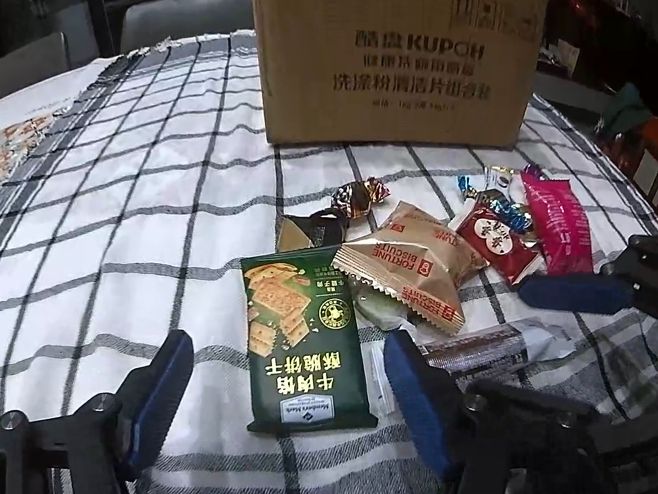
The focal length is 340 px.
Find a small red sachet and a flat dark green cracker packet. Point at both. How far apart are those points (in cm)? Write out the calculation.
Small red sachet: pixel (498, 244), depth ≈ 16.8 cm
Flat dark green cracker packet: pixel (306, 342), depth ≈ 13.6 cm
Gap across the image ≈ 11.9 cm
Depth gap = 16.8 − 13.6 = 3.2 cm
Straight-line distance = √(gap across the image² + depth gap²) = √(11.9² + 3.2²) = 12.3 cm
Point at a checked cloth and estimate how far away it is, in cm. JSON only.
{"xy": [81, 214], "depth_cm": 23.1}
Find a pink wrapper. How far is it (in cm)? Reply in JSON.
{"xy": [562, 219], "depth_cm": 16.0}
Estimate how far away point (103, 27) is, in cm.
120.8
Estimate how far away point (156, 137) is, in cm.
30.4
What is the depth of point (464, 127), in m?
0.248
